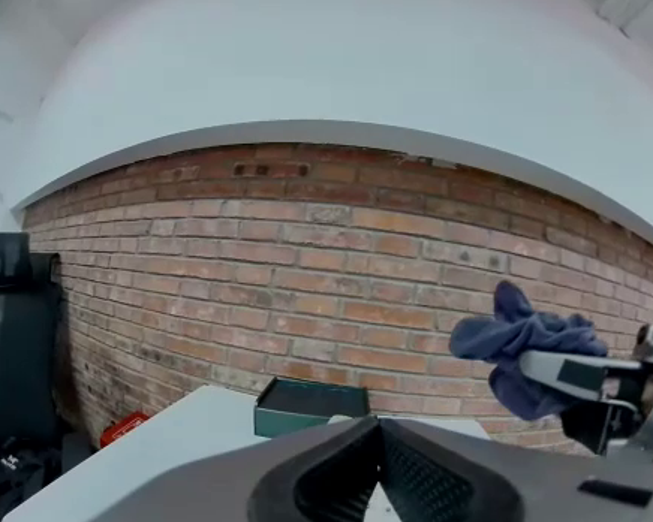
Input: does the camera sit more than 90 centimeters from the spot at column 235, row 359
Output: no
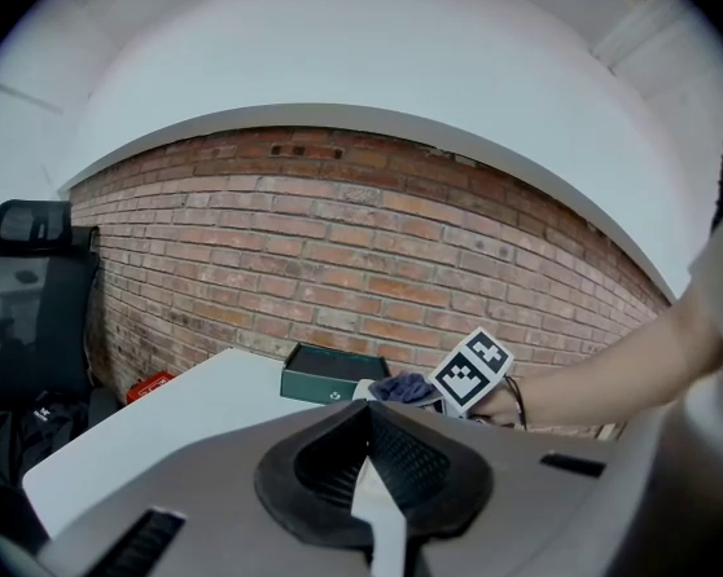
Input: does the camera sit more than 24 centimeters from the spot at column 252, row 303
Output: yes
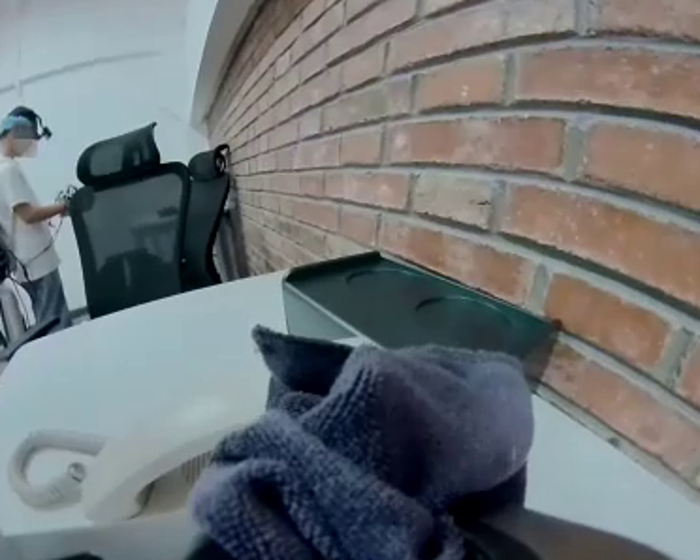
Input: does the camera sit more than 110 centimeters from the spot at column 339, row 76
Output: no
